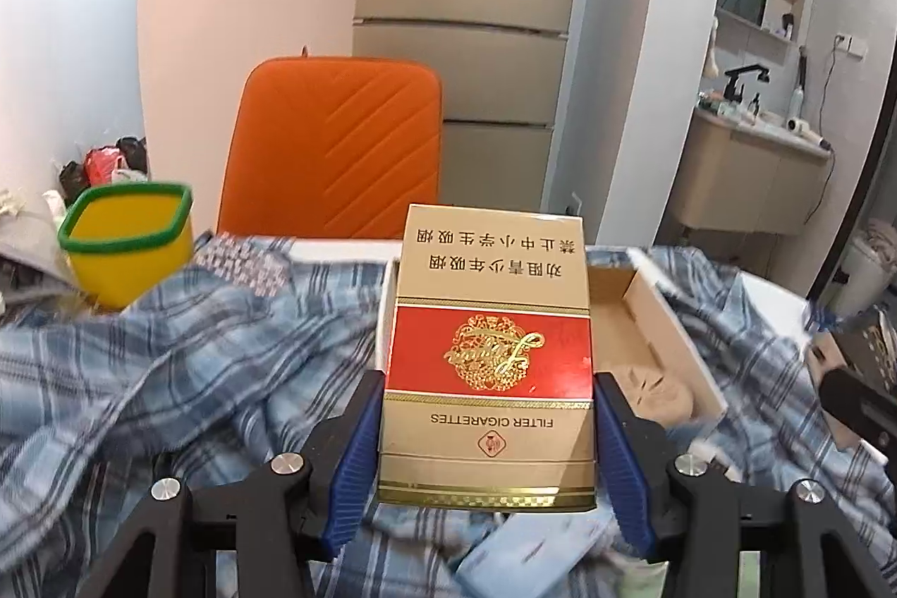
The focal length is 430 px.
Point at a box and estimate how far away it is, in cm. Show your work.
Position in the image: (487, 391)
Endpoints: (390, 353), (591, 365)
Size in pixels = sqrt((591 - 390)**2 + (365 - 353)**2) = 201 px
Physical size ~ 5.1 cm
Depth = focal length * physical size / size in pixels = 430 * 5.1 / 201 = 10.9 cm
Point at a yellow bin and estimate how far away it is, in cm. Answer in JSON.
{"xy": [111, 257], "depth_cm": 26.5}
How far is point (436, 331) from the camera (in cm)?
10.7
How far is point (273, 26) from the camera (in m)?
1.186
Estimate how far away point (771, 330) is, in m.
0.406
